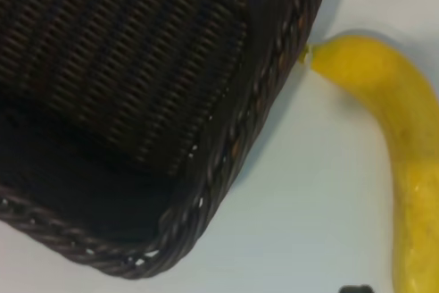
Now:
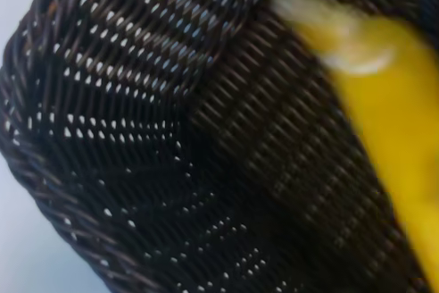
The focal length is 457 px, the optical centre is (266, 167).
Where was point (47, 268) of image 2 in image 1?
out of view
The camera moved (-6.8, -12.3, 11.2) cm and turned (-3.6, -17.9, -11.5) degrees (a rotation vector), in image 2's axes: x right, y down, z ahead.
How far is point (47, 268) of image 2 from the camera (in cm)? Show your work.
Same point in image 1: out of view, so can't triangulate
Depth by eye ~ 26.2 cm
